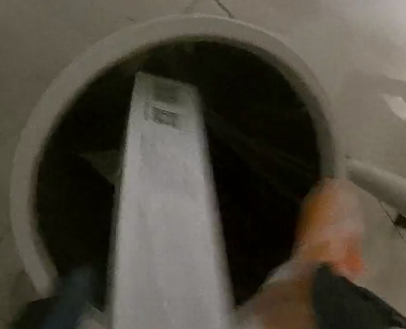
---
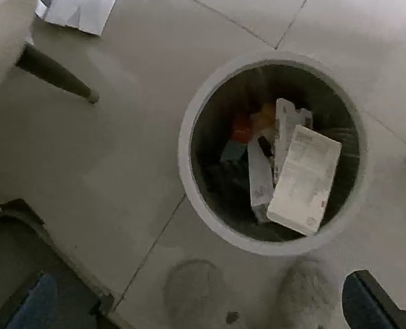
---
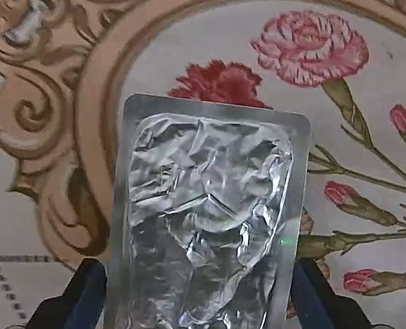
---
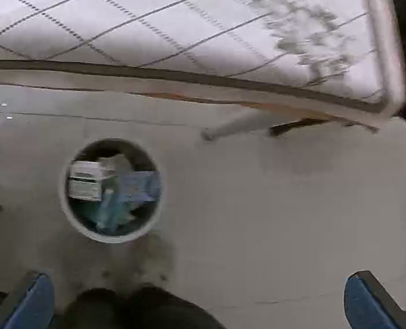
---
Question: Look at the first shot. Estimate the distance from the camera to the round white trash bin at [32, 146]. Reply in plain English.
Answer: The round white trash bin at [32, 146] is at a depth of 19 centimetres.

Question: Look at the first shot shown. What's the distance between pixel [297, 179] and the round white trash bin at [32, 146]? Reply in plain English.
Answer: As the crow flies, pixel [297, 179] to the round white trash bin at [32, 146] is 23 centimetres.

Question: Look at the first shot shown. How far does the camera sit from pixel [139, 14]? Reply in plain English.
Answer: Pixel [139, 14] is at a depth of 46 centimetres.

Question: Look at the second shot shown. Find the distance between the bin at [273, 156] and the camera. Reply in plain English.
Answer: From the lens, the bin at [273, 156] is about 49 centimetres away.

